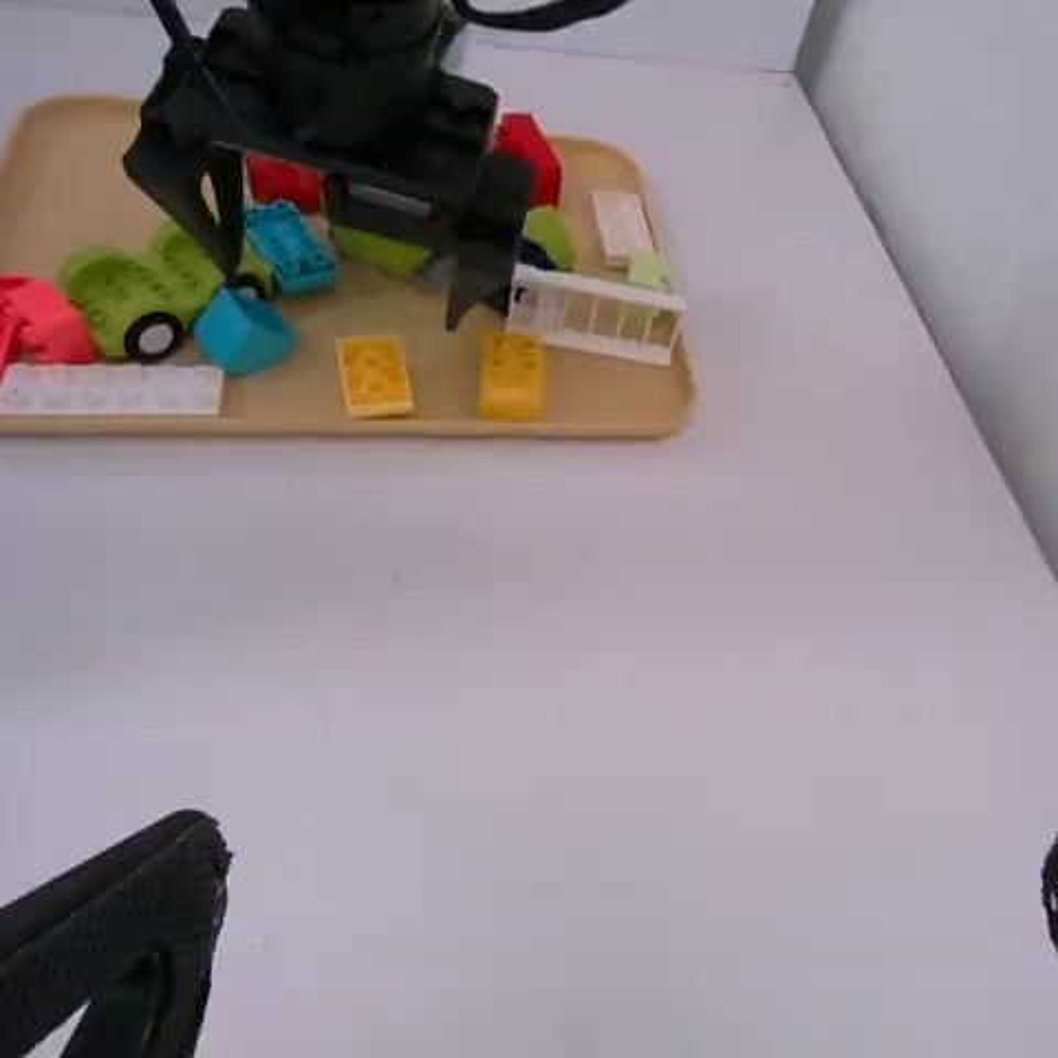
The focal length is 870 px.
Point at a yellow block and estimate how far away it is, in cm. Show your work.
Position in the image: (373, 362)
Edge pixels: (342, 381), (407, 371)
Apparent size = √((407 - 342)² + (381 - 371)²) = 66 px
Real size ≈ 3.2 cm
Distance = focal length · real size / apparent size = 870 · 3.2 / 66 = 42.2 cm
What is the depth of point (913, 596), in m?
0.45
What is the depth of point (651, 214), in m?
0.58
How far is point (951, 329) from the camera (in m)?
0.60
